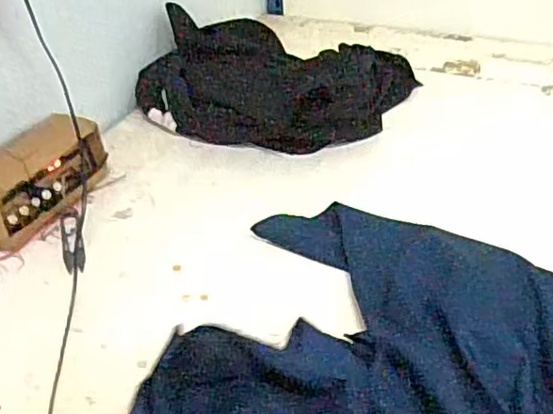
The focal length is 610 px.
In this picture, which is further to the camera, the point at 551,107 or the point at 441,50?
the point at 441,50

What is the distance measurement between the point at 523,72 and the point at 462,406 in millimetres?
731

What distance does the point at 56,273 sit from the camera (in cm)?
66.2

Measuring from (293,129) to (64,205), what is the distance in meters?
0.332

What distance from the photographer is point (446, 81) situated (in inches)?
39.75

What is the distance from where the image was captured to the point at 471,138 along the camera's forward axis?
0.875m

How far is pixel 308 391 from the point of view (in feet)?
1.494

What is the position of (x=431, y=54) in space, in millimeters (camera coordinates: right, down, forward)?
(279, -274, 1099)

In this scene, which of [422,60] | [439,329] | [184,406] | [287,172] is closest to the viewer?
[184,406]

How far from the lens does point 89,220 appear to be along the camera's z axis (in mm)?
729

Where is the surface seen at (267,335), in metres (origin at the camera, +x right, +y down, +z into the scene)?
(-0.009, 0.121, 0.571)

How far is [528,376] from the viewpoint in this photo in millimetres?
489

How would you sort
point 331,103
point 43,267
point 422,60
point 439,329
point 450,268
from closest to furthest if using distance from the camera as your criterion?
1. point 439,329
2. point 450,268
3. point 43,267
4. point 331,103
5. point 422,60

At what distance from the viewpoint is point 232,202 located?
2.498ft

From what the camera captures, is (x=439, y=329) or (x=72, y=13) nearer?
(x=439, y=329)

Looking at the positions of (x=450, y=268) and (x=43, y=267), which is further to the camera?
(x=43, y=267)

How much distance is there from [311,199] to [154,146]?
0.250 metres

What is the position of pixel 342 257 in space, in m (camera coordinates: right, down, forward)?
(0.070, 0.054, 0.649)

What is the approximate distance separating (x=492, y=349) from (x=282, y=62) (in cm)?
58.0

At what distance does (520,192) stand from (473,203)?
0.215 feet

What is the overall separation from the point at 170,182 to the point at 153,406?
413 mm

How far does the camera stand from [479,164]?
0.826m

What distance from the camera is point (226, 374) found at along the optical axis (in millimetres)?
451
